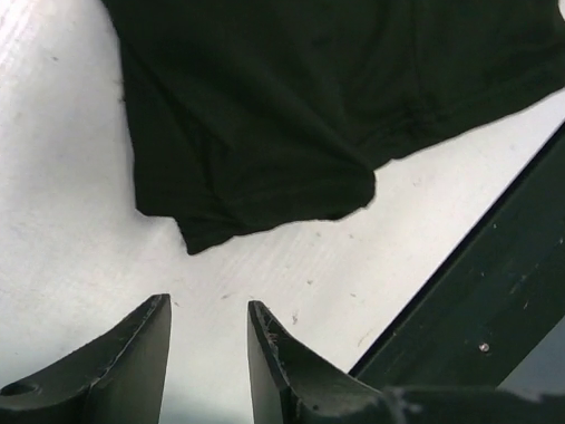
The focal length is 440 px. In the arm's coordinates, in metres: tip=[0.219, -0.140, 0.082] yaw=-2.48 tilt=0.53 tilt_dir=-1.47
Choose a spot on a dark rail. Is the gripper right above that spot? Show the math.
Dark rail: at (492, 287)
Spot straight below the gripper: (168, 232)
Offset right in the picture ≈ 0.220 m
Offset up in the picture ≈ -0.065 m
Picture right, in the arm's axes = (cos(yaw), sin(yaw)) = (cos(-2.48), sin(-2.48)) = (-0.789, -0.614)
Picture up, in the arm's axes = (-sin(yaw), cos(yaw)) = (0.614, -0.789)
Move = offset right · picture right + offset up · picture up = 0.220 · (-0.789, -0.614) + (-0.065) · (0.614, -0.789) = (-0.213, -0.084) m
New position = tip + move = (0.219, -0.140) + (-0.213, -0.084) = (0.006, -0.224) m
Distance to move = √((-0.213)² + (-0.084)²) = 0.229 m
Lined up (within 0.02 m)? 0.229 ≥ 0.02, so no
